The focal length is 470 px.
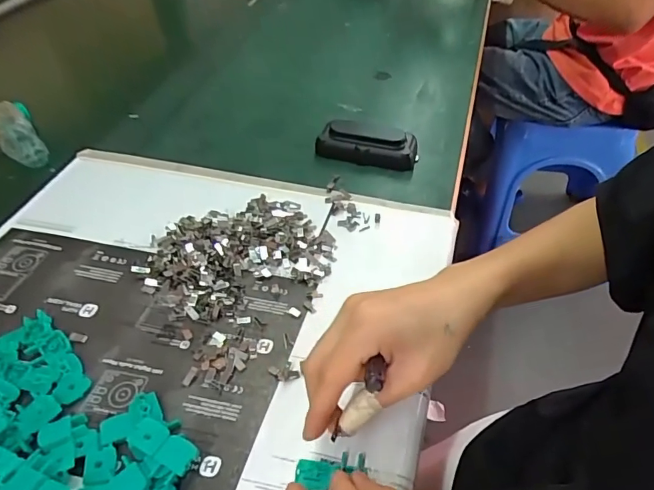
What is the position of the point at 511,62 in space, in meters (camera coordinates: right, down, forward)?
(0.388, -0.382, 0.957)

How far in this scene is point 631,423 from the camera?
23.9 cm

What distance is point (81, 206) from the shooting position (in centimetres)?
53.9

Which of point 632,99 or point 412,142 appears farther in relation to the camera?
point 632,99

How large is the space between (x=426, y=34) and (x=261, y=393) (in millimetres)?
666

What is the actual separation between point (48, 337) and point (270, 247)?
0.576 ft

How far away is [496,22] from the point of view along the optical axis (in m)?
1.105

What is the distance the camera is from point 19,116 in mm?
610

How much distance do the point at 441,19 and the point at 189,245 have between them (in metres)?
0.611

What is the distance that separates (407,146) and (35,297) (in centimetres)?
36.2

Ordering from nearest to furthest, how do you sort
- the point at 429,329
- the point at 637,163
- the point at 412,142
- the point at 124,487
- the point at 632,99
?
the point at 429,329 → the point at 124,487 → the point at 637,163 → the point at 412,142 → the point at 632,99

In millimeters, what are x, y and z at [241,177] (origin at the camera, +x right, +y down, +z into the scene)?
(-85, -70, 515)

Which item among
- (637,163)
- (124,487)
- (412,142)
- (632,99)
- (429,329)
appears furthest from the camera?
(632,99)

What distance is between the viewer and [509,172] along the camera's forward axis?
1.103m

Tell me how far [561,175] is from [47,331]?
1442 mm

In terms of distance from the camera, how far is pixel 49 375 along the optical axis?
359 millimetres

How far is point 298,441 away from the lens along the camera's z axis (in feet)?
1.034

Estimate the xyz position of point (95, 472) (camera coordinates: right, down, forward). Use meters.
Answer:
(-0.140, 0.141, 0.311)

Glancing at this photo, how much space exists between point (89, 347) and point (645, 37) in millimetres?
951

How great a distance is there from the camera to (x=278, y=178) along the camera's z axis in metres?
0.506

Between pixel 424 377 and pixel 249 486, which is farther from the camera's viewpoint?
pixel 249 486

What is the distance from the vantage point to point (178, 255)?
426mm

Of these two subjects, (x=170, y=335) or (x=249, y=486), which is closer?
(x=249, y=486)
